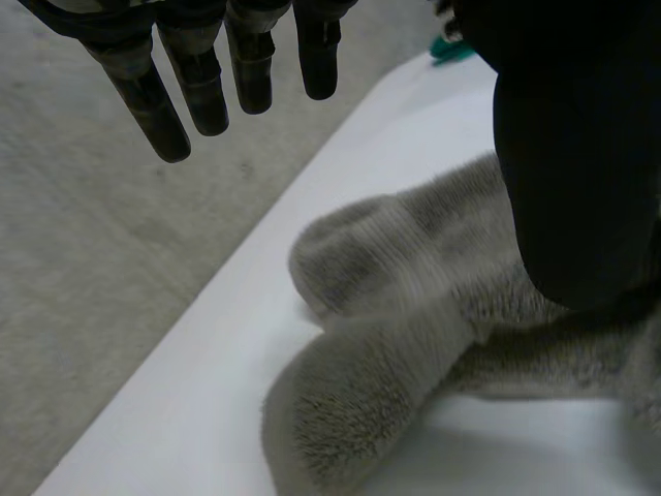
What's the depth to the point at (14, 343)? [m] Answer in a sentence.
Looking through the camera, the point at (14, 343) is about 0.425 m away.
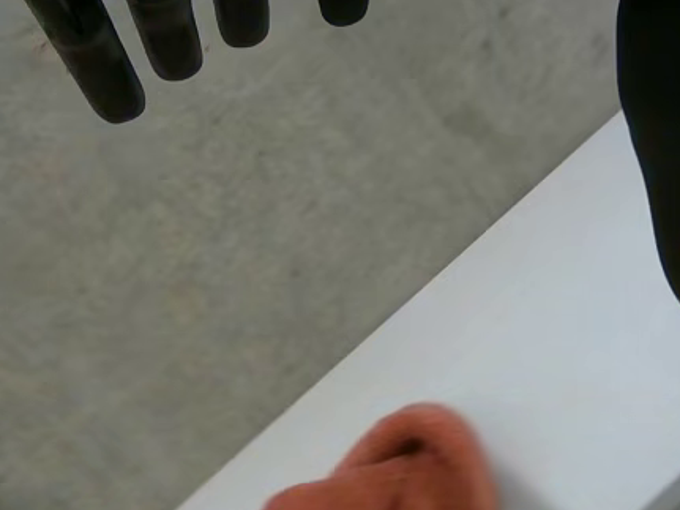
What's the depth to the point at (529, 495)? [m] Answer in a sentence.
Looking through the camera, the point at (529, 495) is about 0.304 m away.
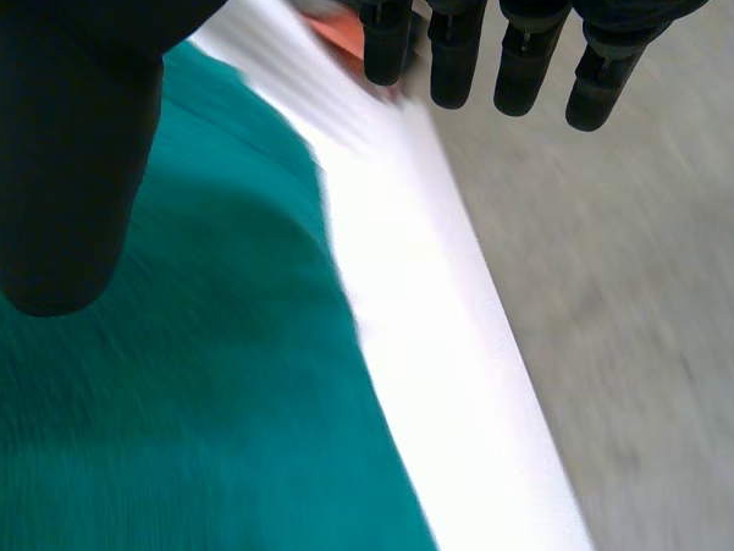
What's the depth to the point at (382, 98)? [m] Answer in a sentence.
Looking through the camera, the point at (382, 98) is about 0.571 m away.
